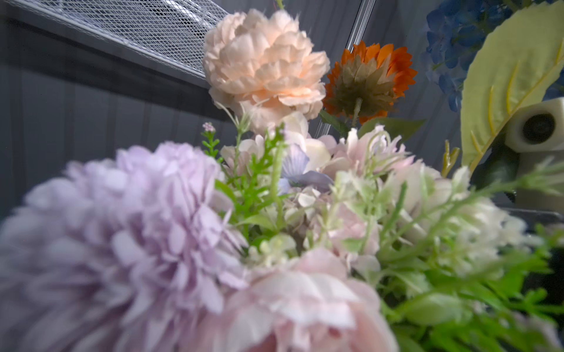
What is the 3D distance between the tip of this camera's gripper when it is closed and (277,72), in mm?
109

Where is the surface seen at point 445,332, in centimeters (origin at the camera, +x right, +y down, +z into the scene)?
(5.0, 4.5, 6.1)

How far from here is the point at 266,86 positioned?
0.117 metres

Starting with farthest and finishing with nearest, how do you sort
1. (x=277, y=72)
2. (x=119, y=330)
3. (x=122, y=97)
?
(x=122, y=97)
(x=277, y=72)
(x=119, y=330)

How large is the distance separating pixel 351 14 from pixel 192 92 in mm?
594

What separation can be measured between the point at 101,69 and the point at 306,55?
42.2 cm

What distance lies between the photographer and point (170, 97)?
0.435m

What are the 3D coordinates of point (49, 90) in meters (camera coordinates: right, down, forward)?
(-0.381, -0.130, 0.322)

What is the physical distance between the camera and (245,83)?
0.119 metres

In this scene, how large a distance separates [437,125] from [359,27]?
0.413m

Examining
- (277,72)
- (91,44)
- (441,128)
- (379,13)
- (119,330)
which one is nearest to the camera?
(119,330)

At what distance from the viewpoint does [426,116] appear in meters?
0.570

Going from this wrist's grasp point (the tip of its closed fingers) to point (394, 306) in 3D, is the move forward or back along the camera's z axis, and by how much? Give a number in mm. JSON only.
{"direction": "back", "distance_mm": 30}

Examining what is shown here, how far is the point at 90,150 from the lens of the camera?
383 millimetres

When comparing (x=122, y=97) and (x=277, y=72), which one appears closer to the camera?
(x=277, y=72)

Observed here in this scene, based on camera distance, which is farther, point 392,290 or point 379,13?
point 379,13

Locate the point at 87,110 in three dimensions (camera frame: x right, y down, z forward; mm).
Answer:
(-355, -112, 360)

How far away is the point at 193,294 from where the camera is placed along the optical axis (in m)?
0.053

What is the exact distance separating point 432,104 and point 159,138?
725mm

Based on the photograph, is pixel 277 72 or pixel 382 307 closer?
pixel 382 307

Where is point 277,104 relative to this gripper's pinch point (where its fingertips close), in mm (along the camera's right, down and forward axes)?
(-2, -93, 29)

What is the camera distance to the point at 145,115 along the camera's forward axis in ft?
1.373

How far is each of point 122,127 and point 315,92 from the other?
1.457 feet

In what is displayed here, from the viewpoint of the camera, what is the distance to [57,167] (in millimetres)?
363

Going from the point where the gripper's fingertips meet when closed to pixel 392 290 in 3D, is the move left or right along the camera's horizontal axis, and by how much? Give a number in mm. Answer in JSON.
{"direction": "right", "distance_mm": 40}

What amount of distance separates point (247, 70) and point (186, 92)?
408 mm

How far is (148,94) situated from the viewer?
0.407 metres
